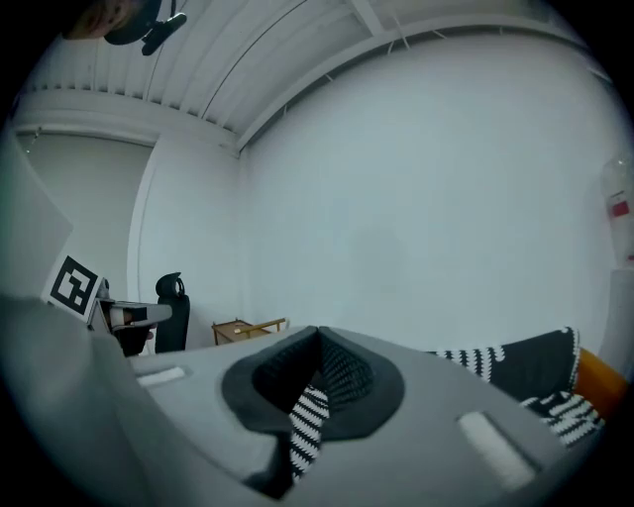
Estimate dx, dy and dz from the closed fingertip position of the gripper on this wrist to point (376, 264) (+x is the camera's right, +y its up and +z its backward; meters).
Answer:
(0.280, 0.005, -0.583)

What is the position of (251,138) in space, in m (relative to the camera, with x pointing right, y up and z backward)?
(-0.883, 1.504, -1.537)

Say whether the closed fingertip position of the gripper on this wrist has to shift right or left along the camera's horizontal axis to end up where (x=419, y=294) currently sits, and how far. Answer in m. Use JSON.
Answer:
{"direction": "right", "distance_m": 0.439}

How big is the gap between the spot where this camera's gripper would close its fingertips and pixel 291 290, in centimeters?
93.5

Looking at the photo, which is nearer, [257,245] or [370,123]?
[370,123]

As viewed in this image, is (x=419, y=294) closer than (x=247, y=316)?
Yes

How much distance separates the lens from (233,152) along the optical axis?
5.216 ft

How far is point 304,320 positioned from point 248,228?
102.9 centimetres

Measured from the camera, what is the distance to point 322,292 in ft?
2.81

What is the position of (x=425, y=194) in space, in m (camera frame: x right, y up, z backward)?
(0.475, 0.272, -0.566)

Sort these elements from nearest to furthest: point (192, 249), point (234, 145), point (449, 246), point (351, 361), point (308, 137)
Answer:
1. point (351, 361)
2. point (449, 246)
3. point (308, 137)
4. point (192, 249)
5. point (234, 145)

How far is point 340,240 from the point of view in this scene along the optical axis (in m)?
0.81

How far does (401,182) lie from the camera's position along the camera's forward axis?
628 millimetres

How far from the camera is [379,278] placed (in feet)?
2.22

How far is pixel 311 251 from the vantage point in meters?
0.92

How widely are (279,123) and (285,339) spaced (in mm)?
1902

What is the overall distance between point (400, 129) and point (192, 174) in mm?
1878

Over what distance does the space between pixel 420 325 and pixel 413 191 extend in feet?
1.99

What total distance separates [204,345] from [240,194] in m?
1.61

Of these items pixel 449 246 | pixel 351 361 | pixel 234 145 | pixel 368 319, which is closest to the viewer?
pixel 351 361

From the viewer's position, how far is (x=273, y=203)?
3.843 feet

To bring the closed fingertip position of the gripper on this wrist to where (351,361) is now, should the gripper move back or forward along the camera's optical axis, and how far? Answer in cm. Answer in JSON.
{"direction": "back", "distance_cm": 3.7}

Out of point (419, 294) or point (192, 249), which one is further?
point (192, 249)

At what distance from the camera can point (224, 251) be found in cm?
139.2

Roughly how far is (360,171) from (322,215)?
0.33 meters

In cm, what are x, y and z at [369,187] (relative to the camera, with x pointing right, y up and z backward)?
(26.1, 35.1, -72.0)

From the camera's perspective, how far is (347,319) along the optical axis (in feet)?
2.48
